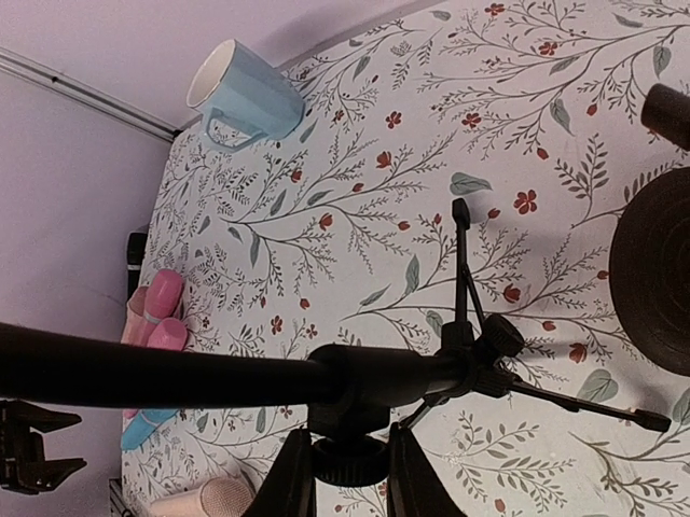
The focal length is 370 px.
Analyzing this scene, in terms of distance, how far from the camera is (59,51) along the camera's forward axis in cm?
41.8

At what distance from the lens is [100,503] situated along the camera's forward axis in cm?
51.3

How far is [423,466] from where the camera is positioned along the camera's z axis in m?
0.070

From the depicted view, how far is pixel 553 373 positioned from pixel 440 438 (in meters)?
0.084

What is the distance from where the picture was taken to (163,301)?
17.04 inches

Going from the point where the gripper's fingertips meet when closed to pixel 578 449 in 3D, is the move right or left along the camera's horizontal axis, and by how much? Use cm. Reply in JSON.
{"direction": "right", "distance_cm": 13.0}

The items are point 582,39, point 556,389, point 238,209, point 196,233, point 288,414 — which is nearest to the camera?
point 556,389

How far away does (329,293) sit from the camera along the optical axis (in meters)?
0.301

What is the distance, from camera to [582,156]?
0.197m

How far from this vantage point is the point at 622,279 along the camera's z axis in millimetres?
163

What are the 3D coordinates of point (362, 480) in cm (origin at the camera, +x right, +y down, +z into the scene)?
(0.4, 5.5, 7.8)

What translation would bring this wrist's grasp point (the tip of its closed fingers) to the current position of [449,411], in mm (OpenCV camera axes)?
(65, 47, 122)

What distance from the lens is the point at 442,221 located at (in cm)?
25.4

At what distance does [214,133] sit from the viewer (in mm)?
525

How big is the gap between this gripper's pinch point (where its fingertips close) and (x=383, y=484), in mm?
175

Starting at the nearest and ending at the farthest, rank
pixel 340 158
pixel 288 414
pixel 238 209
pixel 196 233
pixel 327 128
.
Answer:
pixel 288 414
pixel 340 158
pixel 327 128
pixel 238 209
pixel 196 233

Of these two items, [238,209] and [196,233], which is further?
[196,233]

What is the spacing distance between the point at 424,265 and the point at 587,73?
0.189 meters

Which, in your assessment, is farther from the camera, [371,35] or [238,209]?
[238,209]

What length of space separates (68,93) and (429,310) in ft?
2.359

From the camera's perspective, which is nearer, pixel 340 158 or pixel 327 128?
pixel 340 158

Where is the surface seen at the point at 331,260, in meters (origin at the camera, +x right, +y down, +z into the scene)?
(-0.012, 0.003, 0.309)

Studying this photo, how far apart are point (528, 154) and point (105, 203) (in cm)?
69.5

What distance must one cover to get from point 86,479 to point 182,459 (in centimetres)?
37.2

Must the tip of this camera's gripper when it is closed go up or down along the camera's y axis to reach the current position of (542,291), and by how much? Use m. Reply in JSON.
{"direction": "up", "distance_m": 0.032}

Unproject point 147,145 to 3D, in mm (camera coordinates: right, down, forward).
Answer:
(-414, -230, 663)

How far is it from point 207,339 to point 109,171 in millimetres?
446
